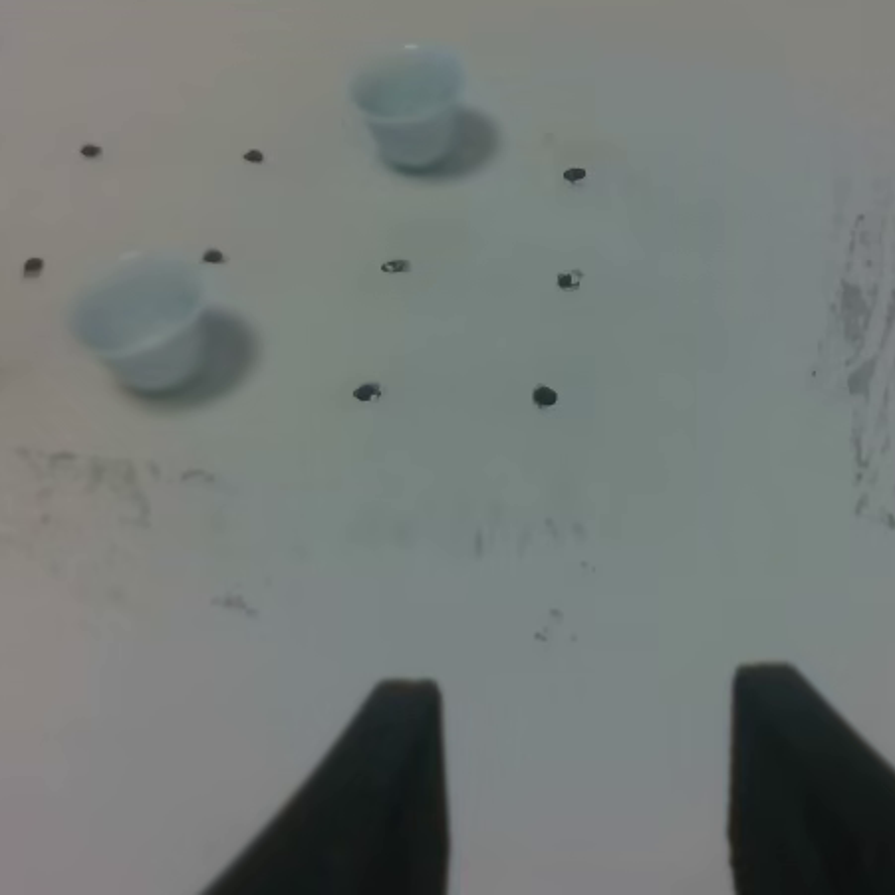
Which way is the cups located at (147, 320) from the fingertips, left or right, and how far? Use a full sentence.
Centering the tool tip on the cups located at (147, 320) calls for a sideways translation of 15.7 cm left.
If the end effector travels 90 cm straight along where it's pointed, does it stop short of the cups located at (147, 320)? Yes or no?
No
